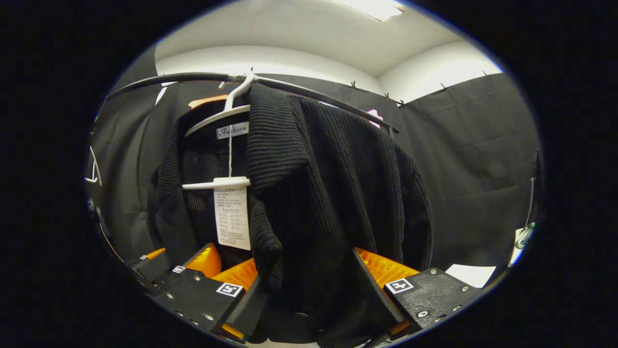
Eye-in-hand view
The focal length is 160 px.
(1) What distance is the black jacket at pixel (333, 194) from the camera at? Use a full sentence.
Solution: The z-distance from the camera to the black jacket at pixel (333, 194) is 4.7 inches.
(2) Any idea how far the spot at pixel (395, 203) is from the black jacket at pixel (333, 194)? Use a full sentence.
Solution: The vector from the spot at pixel (395, 203) to the black jacket at pixel (333, 194) has a length of 2.1 inches.
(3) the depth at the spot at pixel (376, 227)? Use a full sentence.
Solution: Seen from the camera, the spot at pixel (376, 227) lies at a depth of 4.7 inches.
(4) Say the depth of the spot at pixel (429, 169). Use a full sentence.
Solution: The photo places the spot at pixel (429, 169) at a depth of 37.9 inches.
